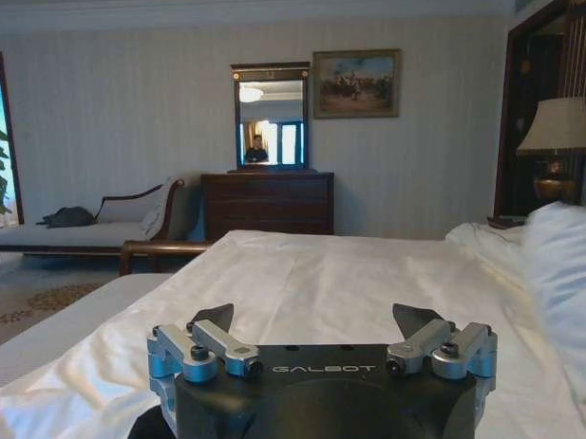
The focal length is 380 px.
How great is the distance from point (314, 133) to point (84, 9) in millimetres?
2433

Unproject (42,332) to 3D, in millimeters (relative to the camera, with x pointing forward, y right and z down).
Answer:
(1198, -815, 368)

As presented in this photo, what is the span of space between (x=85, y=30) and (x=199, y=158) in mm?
1590

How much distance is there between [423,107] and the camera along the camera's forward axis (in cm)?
344.0

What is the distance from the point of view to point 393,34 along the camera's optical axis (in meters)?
3.365

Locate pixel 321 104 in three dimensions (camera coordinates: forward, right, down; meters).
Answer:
(3.499, 0.264, -1.067)

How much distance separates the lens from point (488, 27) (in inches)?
129.92

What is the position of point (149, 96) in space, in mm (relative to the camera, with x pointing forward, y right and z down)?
(3585, -1371, -1181)

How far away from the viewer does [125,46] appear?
11.559ft

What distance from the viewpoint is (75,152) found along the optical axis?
3.711 metres

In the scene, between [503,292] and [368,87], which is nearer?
[503,292]

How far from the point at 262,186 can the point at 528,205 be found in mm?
2286

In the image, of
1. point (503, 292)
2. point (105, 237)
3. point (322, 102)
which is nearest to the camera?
point (503, 292)

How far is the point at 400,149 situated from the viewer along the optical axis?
3.513 meters

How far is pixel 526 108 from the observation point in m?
3.193

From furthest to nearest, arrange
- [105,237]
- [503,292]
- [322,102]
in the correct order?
[322,102] → [105,237] → [503,292]

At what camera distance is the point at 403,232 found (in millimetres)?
3621

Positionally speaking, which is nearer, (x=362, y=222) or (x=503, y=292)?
(x=503, y=292)

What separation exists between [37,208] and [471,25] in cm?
451.9

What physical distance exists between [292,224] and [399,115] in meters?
1.431

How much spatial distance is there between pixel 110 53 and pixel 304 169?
7.003 ft

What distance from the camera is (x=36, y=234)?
3169 mm
